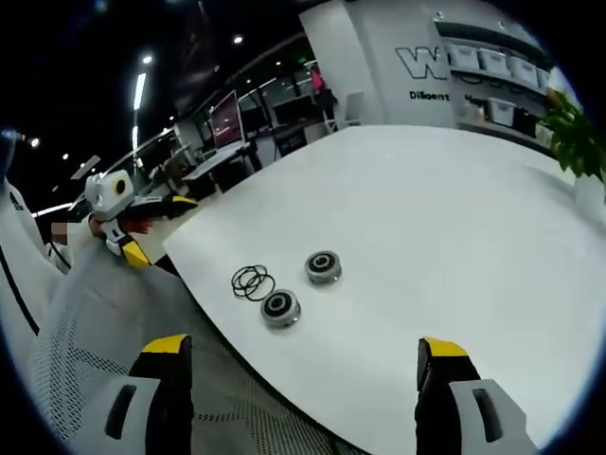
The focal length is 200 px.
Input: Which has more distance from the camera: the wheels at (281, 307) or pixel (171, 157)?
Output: pixel (171, 157)
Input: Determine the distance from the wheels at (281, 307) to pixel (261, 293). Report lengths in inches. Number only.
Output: 2.3
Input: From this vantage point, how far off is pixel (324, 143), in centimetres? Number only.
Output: 82.0
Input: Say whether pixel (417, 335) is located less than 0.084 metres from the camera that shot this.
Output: No.
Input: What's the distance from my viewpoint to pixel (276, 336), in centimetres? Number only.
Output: 19.0
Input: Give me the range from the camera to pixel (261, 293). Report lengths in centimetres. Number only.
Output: 24.3
